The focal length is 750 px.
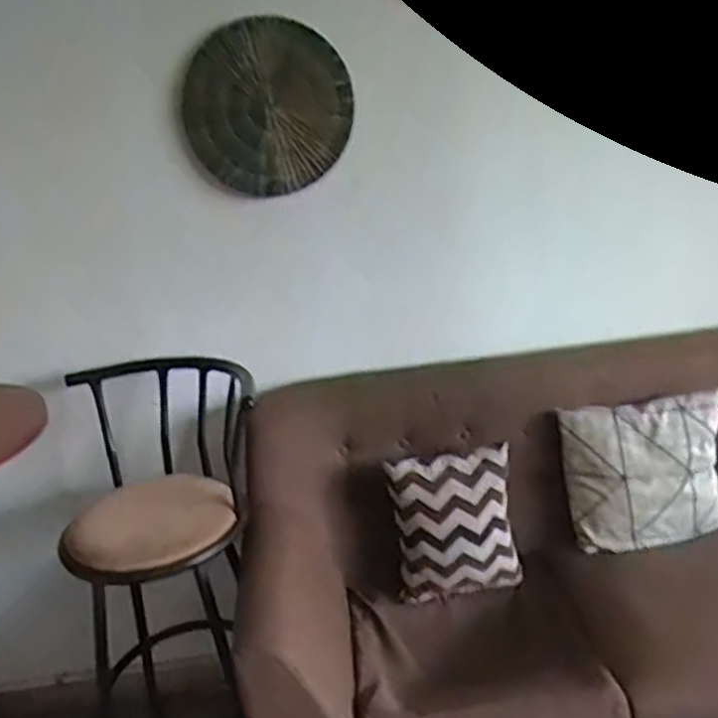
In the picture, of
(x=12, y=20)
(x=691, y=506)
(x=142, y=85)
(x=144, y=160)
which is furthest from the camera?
(x=691, y=506)

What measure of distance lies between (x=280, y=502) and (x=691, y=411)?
0.938 m

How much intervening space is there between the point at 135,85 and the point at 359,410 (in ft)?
2.713

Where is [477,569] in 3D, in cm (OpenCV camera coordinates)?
(26.2, 46.6, 166.4)

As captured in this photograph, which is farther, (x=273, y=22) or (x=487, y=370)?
(x=487, y=370)

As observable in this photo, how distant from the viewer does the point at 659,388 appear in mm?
1748

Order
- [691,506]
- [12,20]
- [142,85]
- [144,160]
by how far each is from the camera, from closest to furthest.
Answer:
[12,20] → [142,85] → [144,160] → [691,506]

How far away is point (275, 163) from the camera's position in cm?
156.4

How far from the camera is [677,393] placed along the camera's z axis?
1729mm

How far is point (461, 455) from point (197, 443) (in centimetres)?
58.8

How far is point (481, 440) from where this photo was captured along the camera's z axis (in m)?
1.728

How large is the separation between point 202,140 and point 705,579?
140.2 centimetres

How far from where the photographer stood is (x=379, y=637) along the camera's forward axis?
1645 mm

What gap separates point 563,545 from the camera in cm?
173.9

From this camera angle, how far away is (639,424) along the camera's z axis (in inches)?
66.31

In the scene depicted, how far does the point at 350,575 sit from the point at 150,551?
451 millimetres

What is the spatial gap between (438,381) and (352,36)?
751 millimetres

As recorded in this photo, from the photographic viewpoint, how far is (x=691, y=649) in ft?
5.073

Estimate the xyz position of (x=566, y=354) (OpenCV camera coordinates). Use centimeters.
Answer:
(47.6, -1.1, 173.3)

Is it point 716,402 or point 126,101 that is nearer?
point 126,101

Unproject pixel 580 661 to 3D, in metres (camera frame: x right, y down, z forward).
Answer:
(0.493, 0.675, 1.675)

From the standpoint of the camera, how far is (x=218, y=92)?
4.820ft

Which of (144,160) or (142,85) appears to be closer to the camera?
(142,85)
